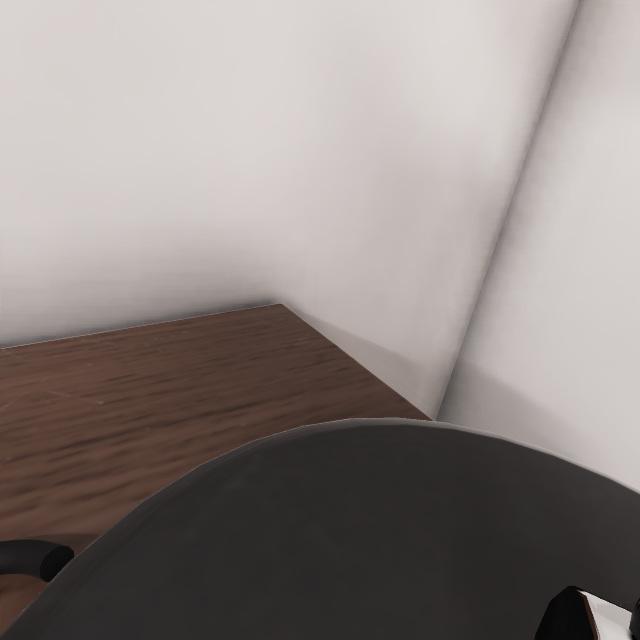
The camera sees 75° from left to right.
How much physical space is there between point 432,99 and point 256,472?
216 millimetres

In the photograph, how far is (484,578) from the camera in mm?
74

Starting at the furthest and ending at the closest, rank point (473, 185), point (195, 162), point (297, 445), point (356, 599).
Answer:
point (473, 185)
point (195, 162)
point (297, 445)
point (356, 599)

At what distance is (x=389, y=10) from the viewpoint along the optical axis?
18.5 centimetres

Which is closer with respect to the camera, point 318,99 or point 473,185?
point 318,99

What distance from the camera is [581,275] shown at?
28.4 cm

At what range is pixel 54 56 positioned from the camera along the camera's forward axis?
12.6cm

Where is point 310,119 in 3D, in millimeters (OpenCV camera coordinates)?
(-4, -90, 186)

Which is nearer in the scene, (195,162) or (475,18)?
(195,162)

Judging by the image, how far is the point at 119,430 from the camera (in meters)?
0.12

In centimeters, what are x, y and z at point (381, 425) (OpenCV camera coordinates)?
(1.7, 2.9, 11.2)

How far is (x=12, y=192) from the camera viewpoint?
13.4 cm

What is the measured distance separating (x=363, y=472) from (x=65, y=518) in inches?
2.72

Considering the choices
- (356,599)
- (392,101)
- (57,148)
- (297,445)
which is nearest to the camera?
(356,599)

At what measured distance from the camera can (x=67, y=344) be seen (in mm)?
155

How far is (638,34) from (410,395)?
27.9 centimetres

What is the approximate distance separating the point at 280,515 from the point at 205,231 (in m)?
0.13

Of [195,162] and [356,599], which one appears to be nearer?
[356,599]

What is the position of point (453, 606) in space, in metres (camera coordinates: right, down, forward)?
(0.022, 0.048, 0.069)

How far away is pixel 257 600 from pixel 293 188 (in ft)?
0.55

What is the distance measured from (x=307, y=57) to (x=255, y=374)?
5.22 inches

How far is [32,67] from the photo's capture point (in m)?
0.12

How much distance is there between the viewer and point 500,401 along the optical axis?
0.35 meters
